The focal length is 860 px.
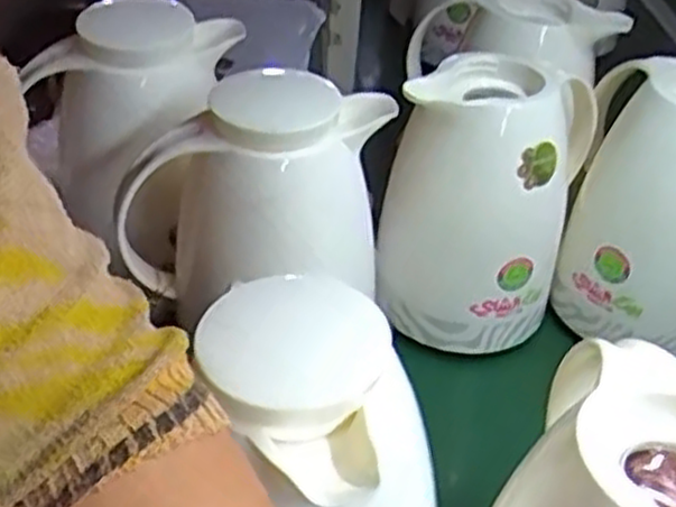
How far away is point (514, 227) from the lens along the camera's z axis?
685 millimetres

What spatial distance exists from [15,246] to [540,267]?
1.793 feet

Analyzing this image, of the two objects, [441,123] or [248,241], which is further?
[441,123]

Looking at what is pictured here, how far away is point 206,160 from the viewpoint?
58.9 cm

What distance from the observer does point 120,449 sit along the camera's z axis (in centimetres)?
25.5

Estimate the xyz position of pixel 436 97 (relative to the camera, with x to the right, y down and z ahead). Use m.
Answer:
(0.075, -0.119, 0.660)

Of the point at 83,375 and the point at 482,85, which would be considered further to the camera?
the point at 482,85

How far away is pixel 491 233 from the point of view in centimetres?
69.4

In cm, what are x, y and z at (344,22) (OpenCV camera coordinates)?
(0.6, -21.9, 82.1)

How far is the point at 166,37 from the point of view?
67.5cm

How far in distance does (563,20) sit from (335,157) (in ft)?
1.045

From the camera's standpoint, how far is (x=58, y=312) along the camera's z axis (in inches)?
10.09

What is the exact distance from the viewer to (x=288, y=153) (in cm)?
55.4

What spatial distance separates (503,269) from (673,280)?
1.553ft

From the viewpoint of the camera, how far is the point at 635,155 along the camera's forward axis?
859mm

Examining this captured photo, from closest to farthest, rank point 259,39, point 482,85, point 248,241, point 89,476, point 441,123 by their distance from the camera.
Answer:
point 89,476 → point 248,241 → point 441,123 → point 482,85 → point 259,39

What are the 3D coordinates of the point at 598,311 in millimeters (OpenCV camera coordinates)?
(225, 50, 754)

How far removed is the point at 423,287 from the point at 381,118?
0.186 metres

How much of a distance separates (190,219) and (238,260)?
0.056 meters

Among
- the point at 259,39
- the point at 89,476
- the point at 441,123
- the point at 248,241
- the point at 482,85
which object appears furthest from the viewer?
the point at 259,39

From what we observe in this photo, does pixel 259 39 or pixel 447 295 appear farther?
pixel 259 39

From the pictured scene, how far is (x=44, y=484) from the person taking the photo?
25.1cm

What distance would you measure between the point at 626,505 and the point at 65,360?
24.1 cm
